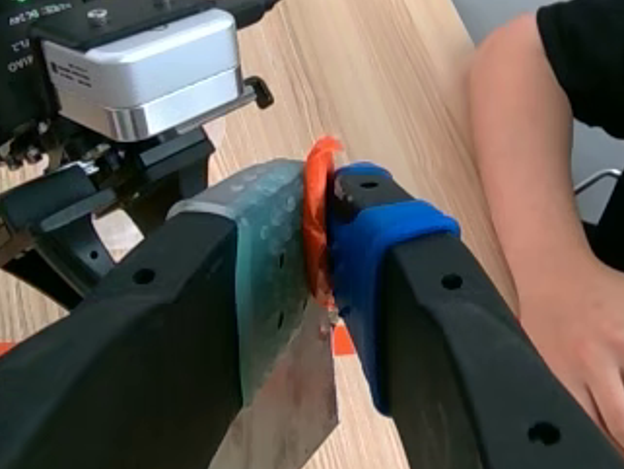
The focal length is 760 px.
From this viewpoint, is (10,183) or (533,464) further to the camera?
(10,183)

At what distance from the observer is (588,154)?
3.055 feet

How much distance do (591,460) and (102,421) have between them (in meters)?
0.05

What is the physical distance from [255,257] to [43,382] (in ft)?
0.14

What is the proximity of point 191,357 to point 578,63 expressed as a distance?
0.60 metres

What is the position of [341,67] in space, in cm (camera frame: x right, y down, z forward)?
(2.5, -14.2, 63.8)

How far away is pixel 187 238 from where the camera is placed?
9.9 centimetres

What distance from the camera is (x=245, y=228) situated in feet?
0.35

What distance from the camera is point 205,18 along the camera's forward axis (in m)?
0.22

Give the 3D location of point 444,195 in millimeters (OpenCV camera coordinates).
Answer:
(106, -31, 600)

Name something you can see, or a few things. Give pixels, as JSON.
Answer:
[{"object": "orange hanger", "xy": [317, 224]}]

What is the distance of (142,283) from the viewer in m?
0.09

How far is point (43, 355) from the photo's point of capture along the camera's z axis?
7.6 centimetres

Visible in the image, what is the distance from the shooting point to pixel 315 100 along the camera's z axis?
1.968ft

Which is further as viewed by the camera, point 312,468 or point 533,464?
point 312,468

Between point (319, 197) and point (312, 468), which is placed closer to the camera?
point (319, 197)

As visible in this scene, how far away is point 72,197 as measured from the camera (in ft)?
0.88

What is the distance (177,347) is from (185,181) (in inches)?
8.04
